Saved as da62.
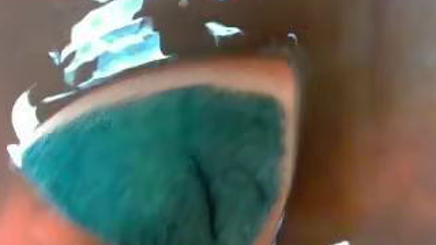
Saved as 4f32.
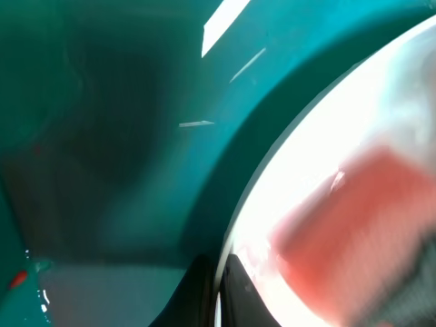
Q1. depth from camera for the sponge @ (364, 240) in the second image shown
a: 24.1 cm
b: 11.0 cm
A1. b

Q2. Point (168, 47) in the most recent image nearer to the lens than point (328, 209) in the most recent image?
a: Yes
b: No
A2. a

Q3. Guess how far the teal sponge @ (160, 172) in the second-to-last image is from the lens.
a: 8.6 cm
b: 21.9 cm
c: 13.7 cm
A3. a

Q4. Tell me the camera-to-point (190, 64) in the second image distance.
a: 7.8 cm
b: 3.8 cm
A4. a

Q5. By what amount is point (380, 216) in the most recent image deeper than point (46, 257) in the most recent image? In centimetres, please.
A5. 2.3 cm

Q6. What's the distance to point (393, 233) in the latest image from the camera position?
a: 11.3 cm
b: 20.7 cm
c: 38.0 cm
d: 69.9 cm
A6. a

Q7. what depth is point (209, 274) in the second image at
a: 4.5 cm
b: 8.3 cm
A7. b

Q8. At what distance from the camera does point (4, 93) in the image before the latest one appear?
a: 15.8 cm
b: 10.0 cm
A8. b

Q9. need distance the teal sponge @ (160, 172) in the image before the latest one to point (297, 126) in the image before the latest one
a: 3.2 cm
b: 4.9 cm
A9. a

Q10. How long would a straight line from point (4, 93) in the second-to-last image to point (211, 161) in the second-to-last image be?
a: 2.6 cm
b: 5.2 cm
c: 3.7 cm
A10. b

